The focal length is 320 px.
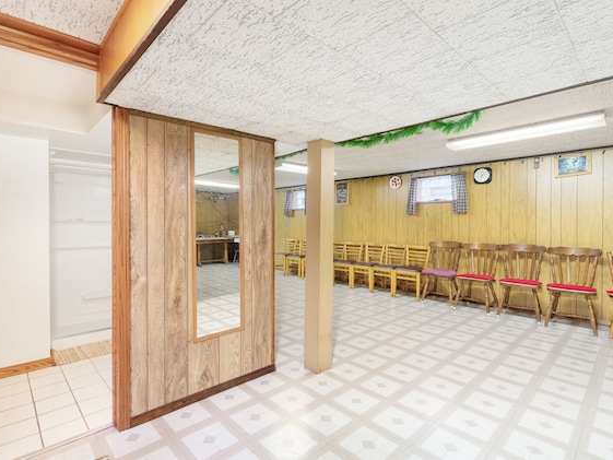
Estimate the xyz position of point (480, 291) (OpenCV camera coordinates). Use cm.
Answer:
(280, 99, 526)

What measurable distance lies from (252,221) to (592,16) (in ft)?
7.18

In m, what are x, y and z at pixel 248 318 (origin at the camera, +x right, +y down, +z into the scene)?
(-0.48, 0.73, 2.64)

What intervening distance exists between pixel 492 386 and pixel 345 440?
143 cm

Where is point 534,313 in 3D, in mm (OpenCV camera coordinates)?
(3272, 1192, 4689)

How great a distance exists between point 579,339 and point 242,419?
3851 mm

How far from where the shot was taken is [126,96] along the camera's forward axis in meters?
1.78

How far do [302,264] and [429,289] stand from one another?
2.78m

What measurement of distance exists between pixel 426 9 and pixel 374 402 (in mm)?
2339

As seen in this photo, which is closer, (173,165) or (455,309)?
(173,165)

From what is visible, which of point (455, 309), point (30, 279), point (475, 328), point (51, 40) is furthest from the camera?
point (455, 309)

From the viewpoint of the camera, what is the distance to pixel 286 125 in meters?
2.36

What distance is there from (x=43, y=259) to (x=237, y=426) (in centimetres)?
236

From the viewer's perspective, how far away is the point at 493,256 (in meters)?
5.04

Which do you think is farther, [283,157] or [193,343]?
[283,157]

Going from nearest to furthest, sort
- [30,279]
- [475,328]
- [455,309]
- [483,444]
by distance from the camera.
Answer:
[483,444]
[30,279]
[475,328]
[455,309]

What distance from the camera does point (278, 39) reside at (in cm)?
124

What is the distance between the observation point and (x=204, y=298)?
2397 millimetres

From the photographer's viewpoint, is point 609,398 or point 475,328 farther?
point 475,328

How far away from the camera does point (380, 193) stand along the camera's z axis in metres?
6.54

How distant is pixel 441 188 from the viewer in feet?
18.7

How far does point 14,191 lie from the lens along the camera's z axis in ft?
8.96

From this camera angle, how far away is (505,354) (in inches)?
128
